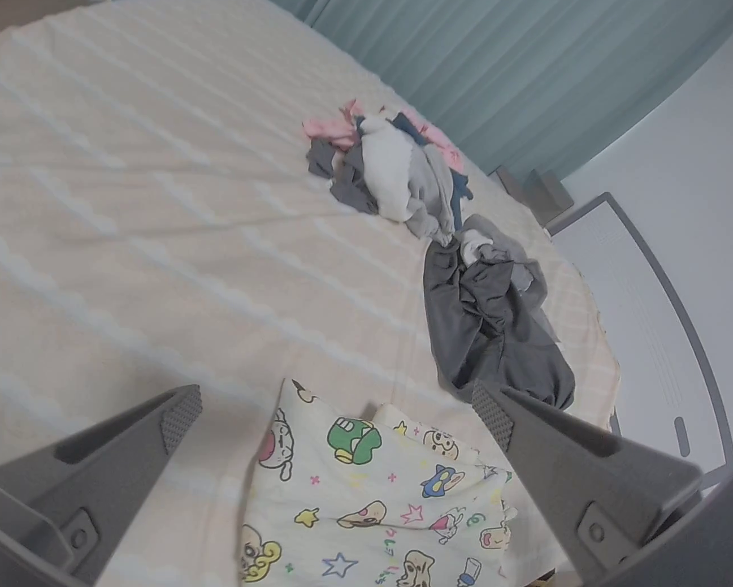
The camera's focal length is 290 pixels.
**Question:** Where along the depth axis is the spot at (236, 255), counting from the camera?
1. 273 millimetres
2. 183 millimetres
**Answer:** 1. 273 millimetres

**Question:** Where along the depth axis is the spot at (426, 80), counting from the camera?
1. 1167 millimetres
2. 2436 millimetres
**Answer:** 1. 1167 millimetres

**Question:** Where along the depth axis is the spot at (395, 478), counting from the camera?
1. 250 millimetres
2. 123 millimetres
**Answer:** 1. 250 millimetres

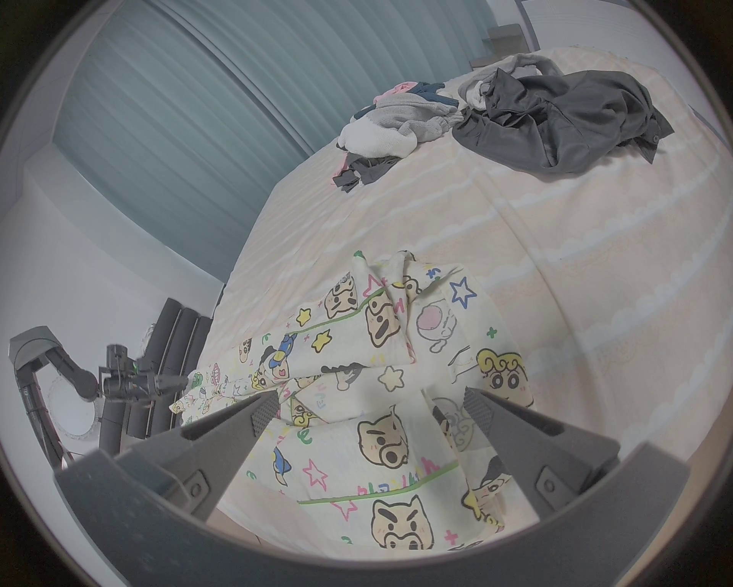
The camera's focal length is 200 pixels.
**Question:** Where along the depth axis is the spot at (443, 311), counting from the camera?
1. 162 millimetres
2. 55 millimetres
3. 279 millimetres
4. 94 millimetres
**Answer:** 1. 162 millimetres

**Question:** Where along the depth axis is the spot at (288, 364), counting from the camera?
1. 102 millimetres
2. 339 millimetres
3. 186 millimetres
**Answer:** 3. 186 millimetres

**Question:** Where along the depth axis is the spot at (530, 332), counting from the camera?
1. 78 millimetres
2. 116 millimetres
3. 172 millimetres
**Answer:** 2. 116 millimetres

